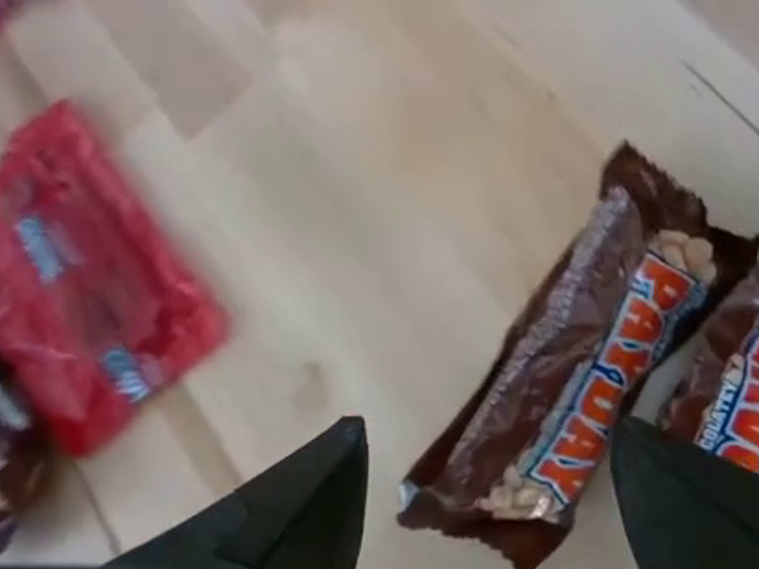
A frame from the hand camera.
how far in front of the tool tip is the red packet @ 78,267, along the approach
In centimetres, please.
8
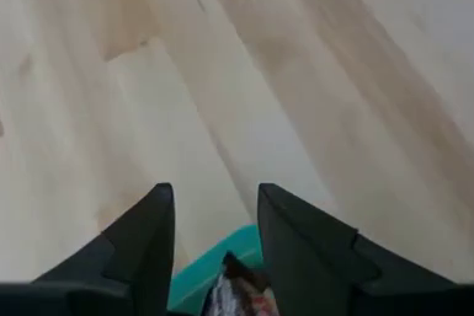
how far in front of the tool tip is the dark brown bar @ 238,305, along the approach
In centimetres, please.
5
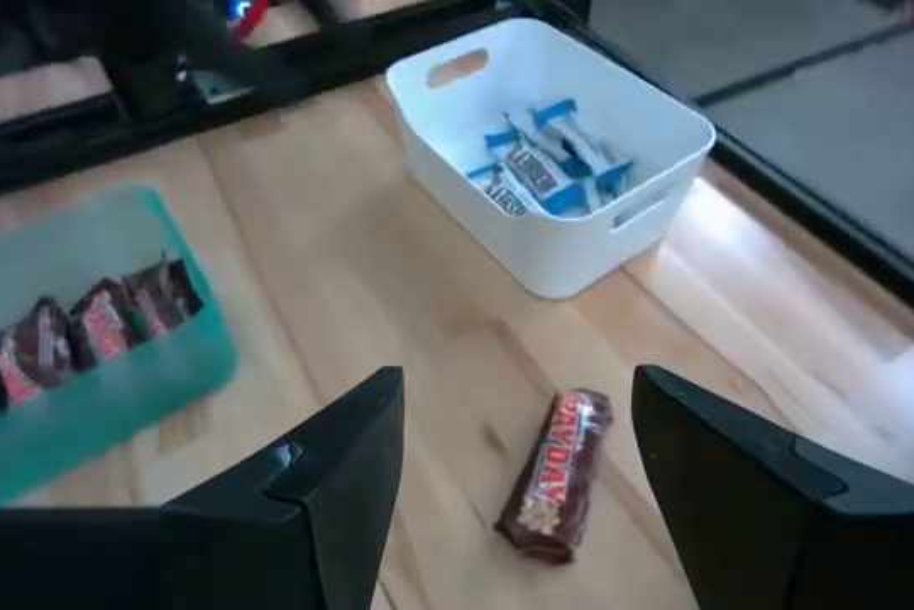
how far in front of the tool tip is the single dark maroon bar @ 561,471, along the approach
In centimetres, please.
12
